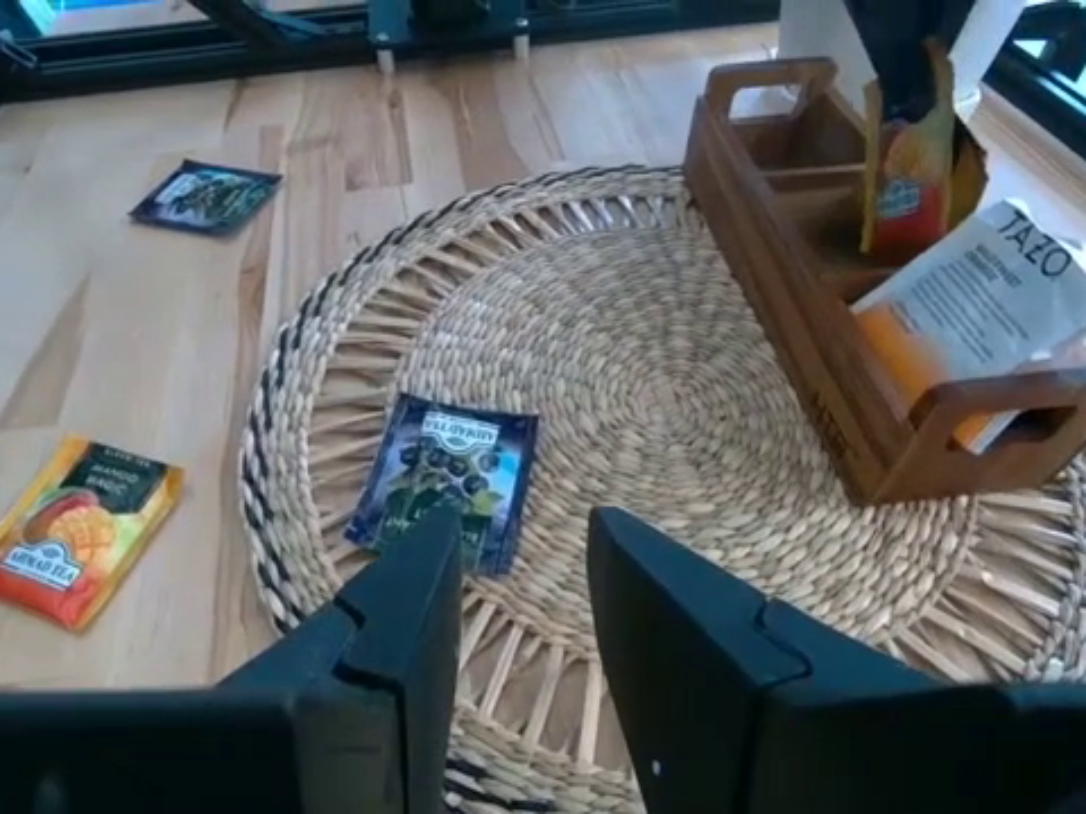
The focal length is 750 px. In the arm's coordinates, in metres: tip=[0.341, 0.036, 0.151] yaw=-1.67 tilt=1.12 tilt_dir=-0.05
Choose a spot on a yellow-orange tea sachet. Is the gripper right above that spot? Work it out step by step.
Yellow-orange tea sachet: at (906, 166)
Where the gripper would land: below the picture
Gap right in the picture ≈ 0.166 m
Gap up in the picture ≈ 0.230 m
Picture right, in the arm's axes = (cos(yaw), sin(yaw)) = (cos(-1.67), sin(-1.67)) = (-0.099, -0.995)
Picture up, in the arm's axes = (-sin(yaw), cos(yaw)) = (0.995, -0.099)
Move = gap right × picture right + gap up × picture up = 0.166 × (-0.099, -0.995) + 0.230 × (0.995, -0.099) = (0.212, -0.188) m
Target = tip + move = (0.341, 0.036) + (0.212, -0.188) = (0.553, -0.152) m
Distance to move = √(0.212² + (-0.188)²) = 0.283 m
Lined up (within 0.02 m)? 0.283 ≥ 0.02, so no
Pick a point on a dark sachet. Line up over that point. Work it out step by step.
Dark sachet: at (451, 480)
Where the gripper would land: below the picture
Gap right in the picture ≈ -0.032 m
Gap up in the picture ≈ 0.123 m
Picture right, in the arm's axes = (cos(yaw), sin(yaw)) = (cos(-1.67), sin(-1.67)) = (-0.099, -0.995)
Picture up, in the arm's axes = (-sin(yaw), cos(yaw)) = (0.995, -0.099)
Move = gap right × picture right + gap up × picture up = -0.032 × (-0.099, -0.995) + 0.123 × (0.995, -0.099) = (0.126, 0.020) m
Target = tip + move = (0.341, 0.036) + (0.126, 0.020) = (0.467, 0.056) m
Distance to move = √(0.126² + 0.020²) = 0.128 m
Lined up to begin with (within 0.02 m)? 0.128 ≥ 0.02, so no
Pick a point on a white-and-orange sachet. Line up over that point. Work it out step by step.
White-and-orange sachet: at (985, 288)
Where the gripper would land: below the picture
Gap right in the picture ≈ 0.167 m
Gap up in the picture ≈ 0.155 m
Picture right, in the arm's axes = (cos(yaw), sin(yaw)) = (cos(-1.67), sin(-1.67)) = (-0.099, -0.995)
Picture up, in the arm's axes = (-sin(yaw), cos(yaw)) = (0.995, -0.099)
Move = gap right × picture right + gap up × picture up = 0.167 × (-0.099, -0.995) + 0.155 × (0.995, -0.099) = (0.138, -0.182) m
Target = tip + move = (0.341, 0.036) + (0.138, -0.182) = (0.479, -0.146) m
Distance to move = √(0.138² + (-0.182)²) = 0.228 m
Lined up to begin with (within 0.02 m)? 0.228 ≥ 0.02, so no
